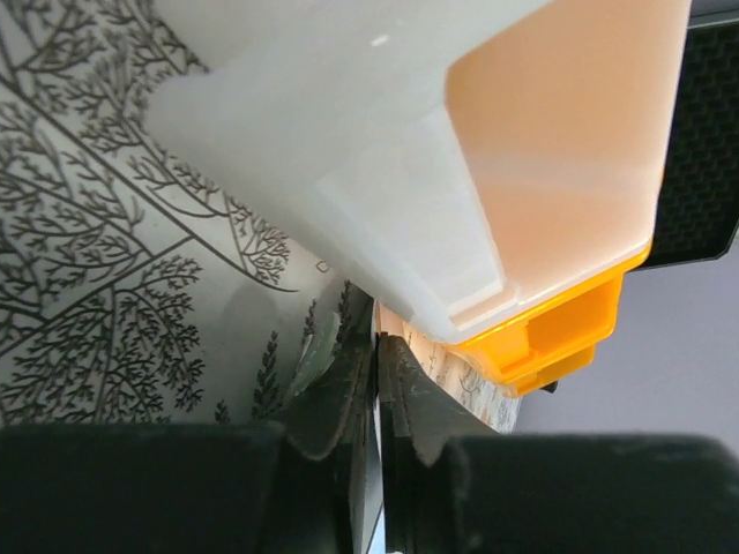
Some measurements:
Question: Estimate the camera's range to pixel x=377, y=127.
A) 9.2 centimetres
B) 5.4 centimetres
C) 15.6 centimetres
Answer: B

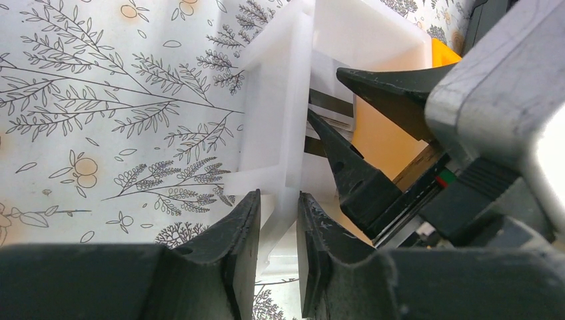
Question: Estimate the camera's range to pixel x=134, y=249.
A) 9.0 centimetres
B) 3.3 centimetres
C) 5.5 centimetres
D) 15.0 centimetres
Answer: B

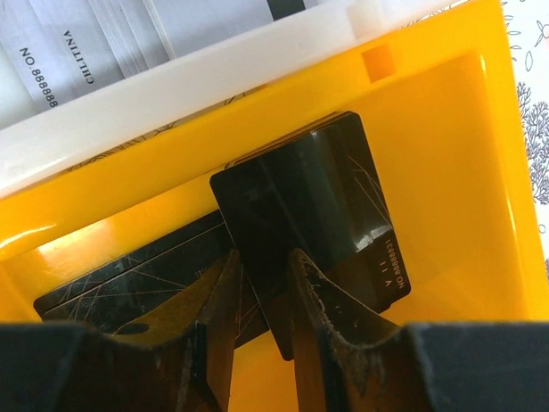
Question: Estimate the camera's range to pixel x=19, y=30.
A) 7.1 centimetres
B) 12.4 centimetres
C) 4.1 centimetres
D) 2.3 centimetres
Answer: B

